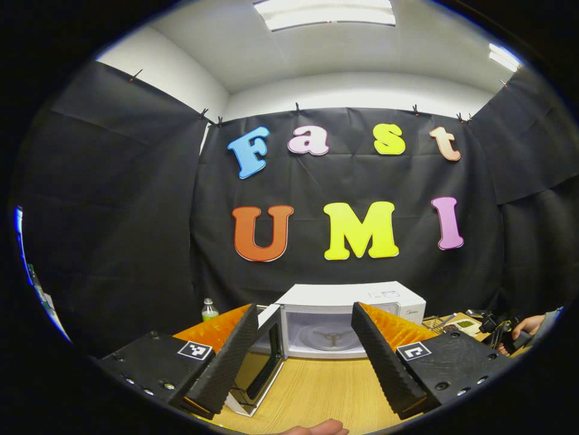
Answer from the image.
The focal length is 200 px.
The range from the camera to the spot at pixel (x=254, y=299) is 80.6 centimetres.
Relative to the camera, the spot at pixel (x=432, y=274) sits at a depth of 63.9 centimetres.
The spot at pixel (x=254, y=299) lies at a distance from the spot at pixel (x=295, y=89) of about 208.9 centimetres.
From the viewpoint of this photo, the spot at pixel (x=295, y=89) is 159.5 centimetres away.
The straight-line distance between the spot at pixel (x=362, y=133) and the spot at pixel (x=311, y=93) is 105.5 centimetres.
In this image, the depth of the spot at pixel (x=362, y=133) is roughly 90.1 centimetres.
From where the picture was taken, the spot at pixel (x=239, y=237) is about 88.0 centimetres away.
